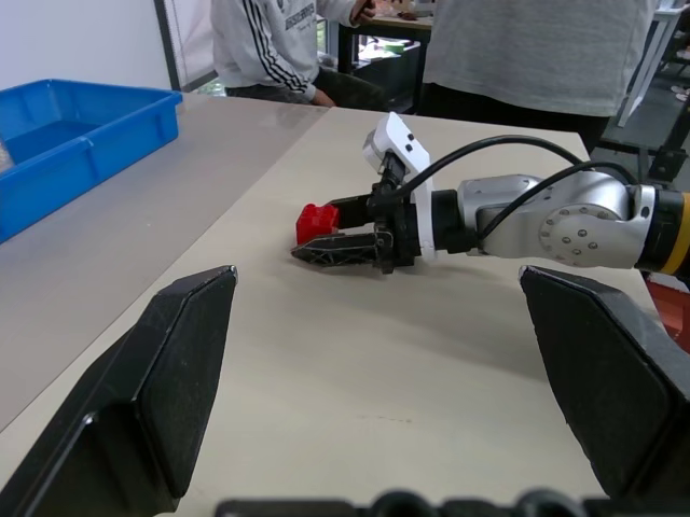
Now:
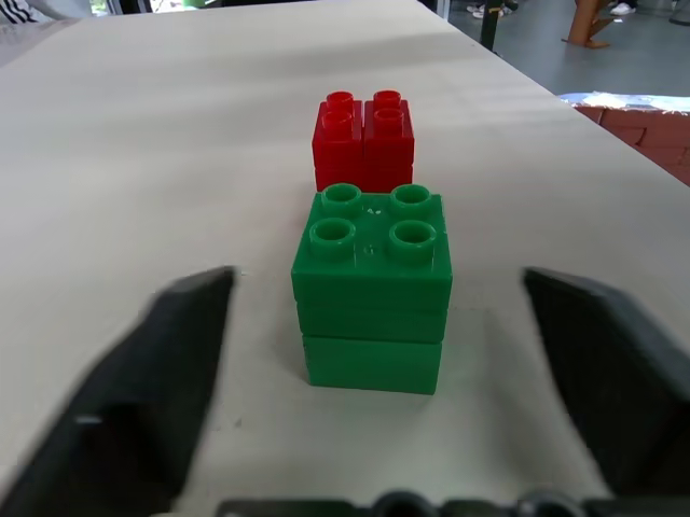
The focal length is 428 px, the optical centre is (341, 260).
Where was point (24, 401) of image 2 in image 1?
[323, 378]
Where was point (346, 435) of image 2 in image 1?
[440, 437]
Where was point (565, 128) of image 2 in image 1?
hidden
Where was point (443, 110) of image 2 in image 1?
hidden
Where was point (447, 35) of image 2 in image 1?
hidden
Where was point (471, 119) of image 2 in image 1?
hidden
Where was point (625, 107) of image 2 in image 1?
out of view
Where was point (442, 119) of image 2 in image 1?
hidden
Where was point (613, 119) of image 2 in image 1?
out of view
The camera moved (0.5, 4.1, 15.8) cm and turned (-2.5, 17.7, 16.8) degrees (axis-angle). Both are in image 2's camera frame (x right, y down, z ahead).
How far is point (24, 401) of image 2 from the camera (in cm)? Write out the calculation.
Match in image 1: (323, 378)
Lens distortion: small
Without the rotation = (323, 378) rotated by (2.5, -17.7, -16.8) degrees = (222, 384)
Disparity in x = 222 - 24 = 198 px
Pixels from centre = 222 - 341 = -119 px
Depth = (focal length * move right - pixels from centre * move ahead) / disparity = (428 * 0.5 - (-119) * 15.8) / 198 = (214 - (-1880.2)) / 198 = 2094.2 / 198 = 10.6 cm
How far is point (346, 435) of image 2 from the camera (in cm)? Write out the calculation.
Match in image 1: (440, 437)
Lens distortion: small
Without the rotation = (440, 437) rotated by (2.5, -17.7, -16.8) degrees = (349, 394)
Disparity in y = 394 - 435 = -41 px
Pixels from centre = 394 - 260 = 134 px
Depth = (focal length * move down - pixels from centre * move ahead) / disparity = (428 * 4.1 - 134 * 15.8) / (-41) = (1754.8 - 2117.2) / (-41) = -362.4 / (-41) = 8.8 cm
